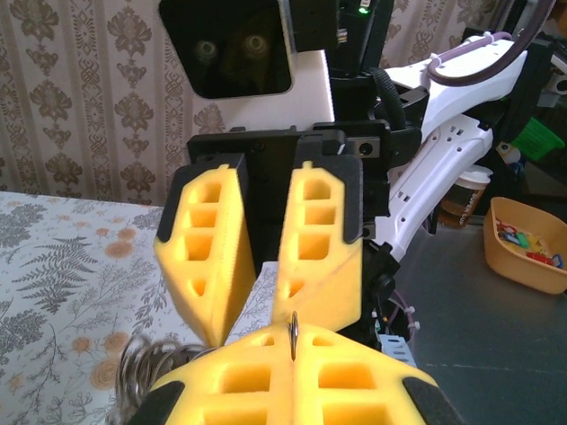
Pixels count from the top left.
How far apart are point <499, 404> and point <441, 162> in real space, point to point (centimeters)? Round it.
32 centimeters
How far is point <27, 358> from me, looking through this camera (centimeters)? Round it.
40 centimeters
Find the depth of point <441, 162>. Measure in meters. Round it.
0.42 meters
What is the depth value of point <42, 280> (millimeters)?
488 millimeters
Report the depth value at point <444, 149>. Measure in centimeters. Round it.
42 centimeters
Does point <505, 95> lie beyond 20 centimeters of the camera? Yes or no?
yes
